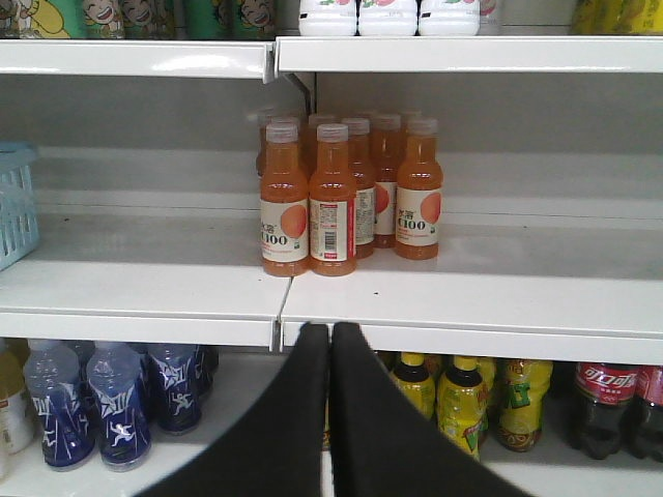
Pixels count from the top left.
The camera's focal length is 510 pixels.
Input: How far is the surface at column 85, row 252 from me, looking through this camera? Measure in centimeters.
Output: 76.4 cm
Input: What is the distance between the camera and the surface at column 532, row 153? Measure in centimeters.
Output: 83.6 cm
Input: What depth would a depth sensor at the camera report for the surface at column 39, row 88? Measure in centimeters.
Output: 86.1 cm
Input: Need the farther of the surface at column 240, row 173 and the surface at column 551, row 338 from the camera.
Output: The surface at column 240, row 173
